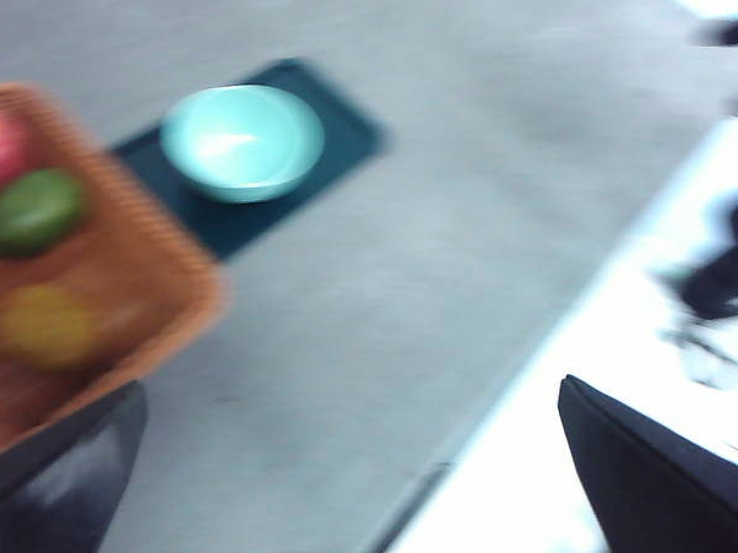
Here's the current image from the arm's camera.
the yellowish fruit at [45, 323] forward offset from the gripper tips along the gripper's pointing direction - 9.5 in
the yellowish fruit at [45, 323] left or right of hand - Left
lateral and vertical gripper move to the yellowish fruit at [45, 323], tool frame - Left: 8.4 in; down: 4.1 in
